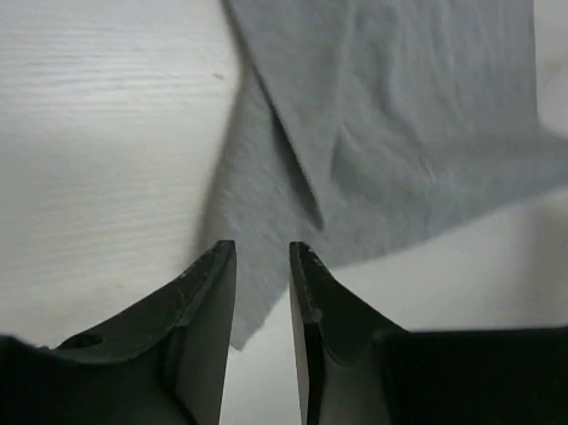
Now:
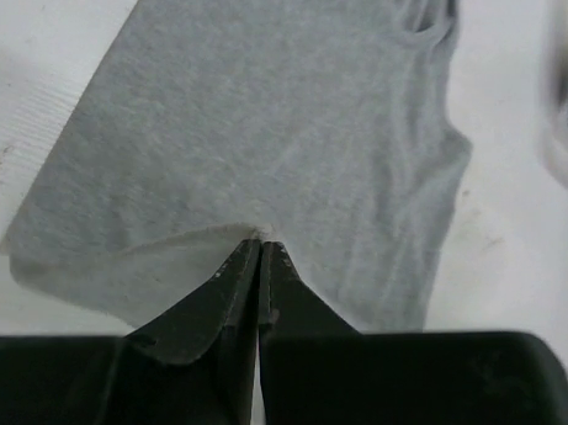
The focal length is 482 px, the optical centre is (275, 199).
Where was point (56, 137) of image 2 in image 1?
out of view
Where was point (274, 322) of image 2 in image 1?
on the gripper
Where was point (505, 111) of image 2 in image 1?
out of view
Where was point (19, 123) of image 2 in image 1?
out of view
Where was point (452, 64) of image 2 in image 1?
out of view
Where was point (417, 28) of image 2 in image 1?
out of view
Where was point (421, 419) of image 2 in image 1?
on the gripper
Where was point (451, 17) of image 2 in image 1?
out of view
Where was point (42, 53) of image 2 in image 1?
out of view
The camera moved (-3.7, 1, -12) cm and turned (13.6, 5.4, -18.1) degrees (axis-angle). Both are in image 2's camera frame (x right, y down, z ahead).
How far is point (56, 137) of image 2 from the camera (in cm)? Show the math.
In image 1: out of view, so can't triangulate
Depth by eye ~ 26.1 cm
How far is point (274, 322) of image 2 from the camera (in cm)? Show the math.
In image 1: it moves with the camera, so can't triangulate
Depth by eye ~ 8.3 cm
